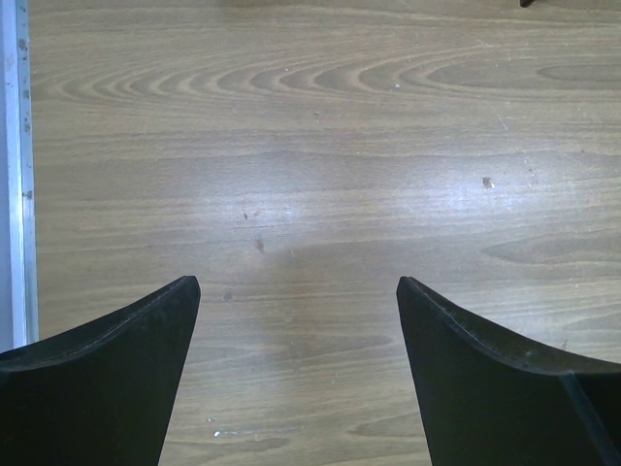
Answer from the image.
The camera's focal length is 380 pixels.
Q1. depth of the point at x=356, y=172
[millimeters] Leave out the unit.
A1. 306

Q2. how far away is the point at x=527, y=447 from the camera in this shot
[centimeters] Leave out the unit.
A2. 6.4

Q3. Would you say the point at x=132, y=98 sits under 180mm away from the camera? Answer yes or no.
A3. no

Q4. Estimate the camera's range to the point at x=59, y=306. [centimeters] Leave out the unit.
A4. 29.1

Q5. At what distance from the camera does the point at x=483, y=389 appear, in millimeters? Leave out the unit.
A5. 76

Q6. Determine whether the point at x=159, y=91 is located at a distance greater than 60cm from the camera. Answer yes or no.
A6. no

